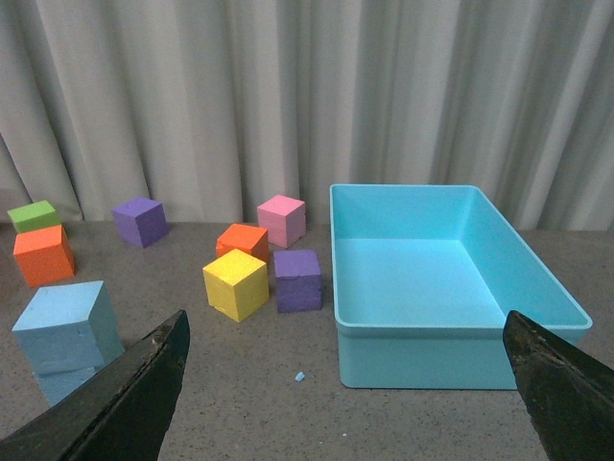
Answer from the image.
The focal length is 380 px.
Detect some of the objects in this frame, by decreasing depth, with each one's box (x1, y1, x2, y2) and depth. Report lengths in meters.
purple cube: [112, 197, 169, 248]; 0.635 m
green cube: [8, 201, 61, 233]; 0.630 m
pink cube: [257, 195, 306, 248]; 0.628 m
light blue plastic bin: [331, 184, 592, 389]; 0.566 m
orange cube: [216, 224, 270, 263]; 0.552 m
orange cube: [13, 225, 75, 287]; 0.550 m
purple cube: [273, 250, 322, 313]; 0.482 m
yellow cube: [202, 250, 270, 322]; 0.464 m
light blue cube: [35, 367, 99, 406]; 0.366 m
light blue cube: [12, 281, 124, 376]; 0.336 m

